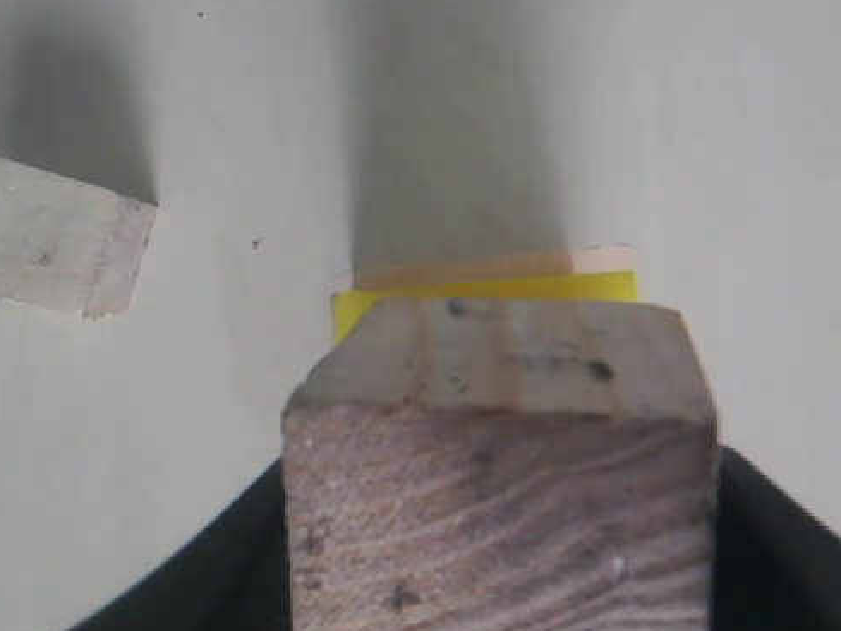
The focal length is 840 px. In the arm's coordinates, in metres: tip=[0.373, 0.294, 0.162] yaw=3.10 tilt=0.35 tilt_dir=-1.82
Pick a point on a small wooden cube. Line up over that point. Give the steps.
Small wooden cube: at (47, 240)
Going straight down, the gripper lands at: (451, 359)
Offset right in the image ≈ -0.122 m
Offset up in the image ≈ 0.039 m
Image right, in the arm's axes = (cos(yaw), sin(yaw)) = (cos(3.10), sin(3.10)) = (-0.999, 0.042)
Image up, in the arm's axes = (-sin(yaw), cos(yaw)) = (-0.042, -0.999)
Move = offset right · image right + offset up · image up = -0.122 · (-0.999, 0.042) + 0.039 · (-0.042, -0.999) = (0.120, -0.044) m
Goal = tip + move = (0.373, 0.294) + (0.120, -0.044) = (0.493, 0.250) m
Distance to move = √(0.120² + (-0.044)²) = 0.128 m
Lined up before the move (within 0.02 m)? 0.128 ≥ 0.02, so no
